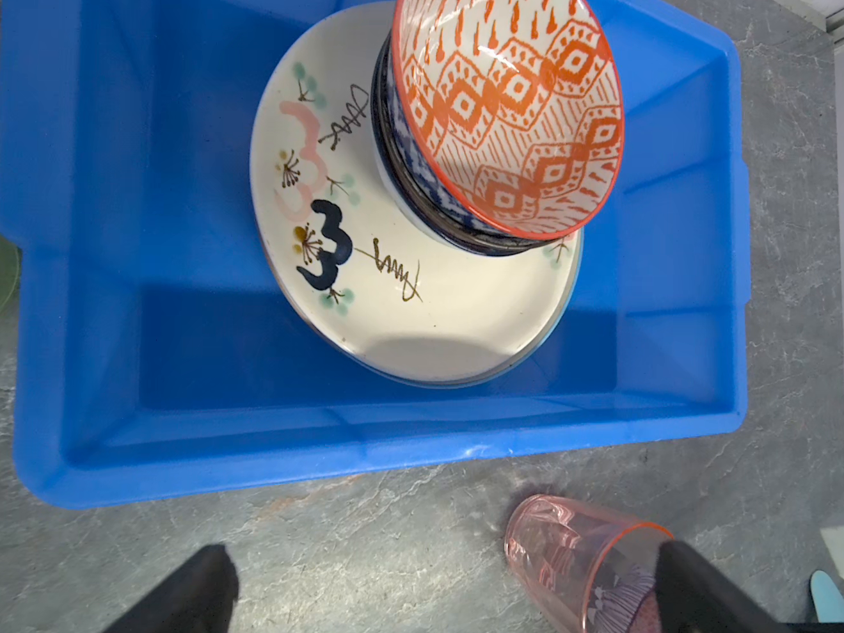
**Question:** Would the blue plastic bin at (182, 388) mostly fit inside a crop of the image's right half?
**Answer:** no

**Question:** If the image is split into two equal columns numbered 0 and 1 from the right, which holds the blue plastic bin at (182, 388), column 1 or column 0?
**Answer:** column 1

